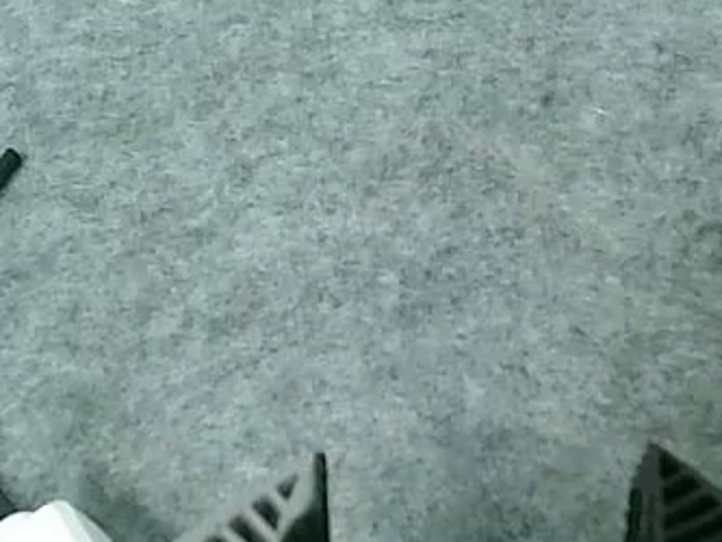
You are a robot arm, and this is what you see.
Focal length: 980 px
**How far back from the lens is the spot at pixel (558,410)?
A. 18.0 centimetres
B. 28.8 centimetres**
A

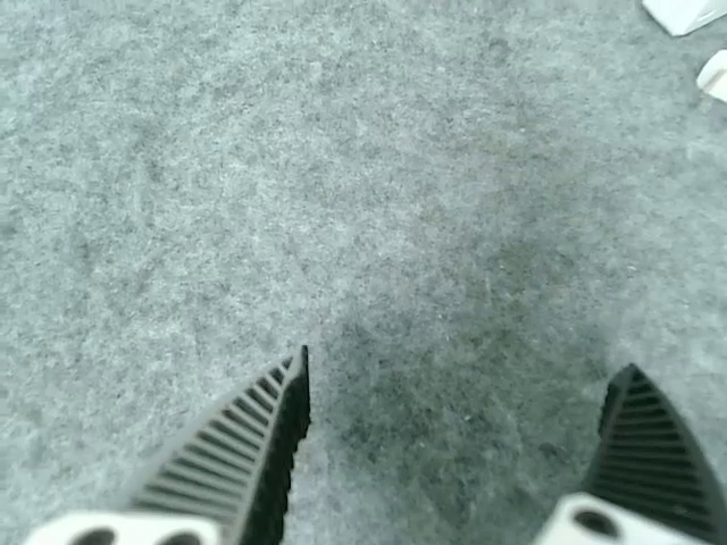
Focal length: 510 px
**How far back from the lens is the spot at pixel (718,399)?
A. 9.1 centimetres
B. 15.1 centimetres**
B

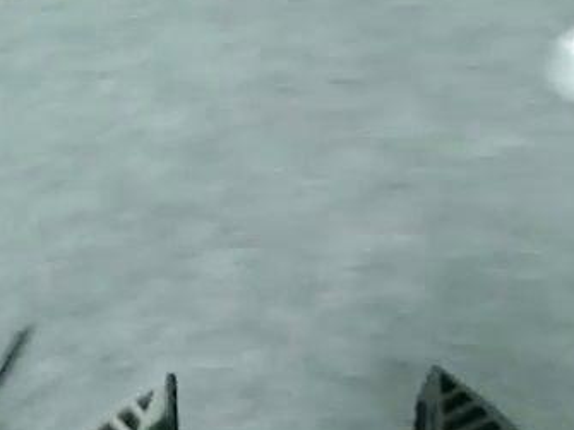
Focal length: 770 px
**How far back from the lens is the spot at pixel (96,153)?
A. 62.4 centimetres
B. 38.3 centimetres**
B

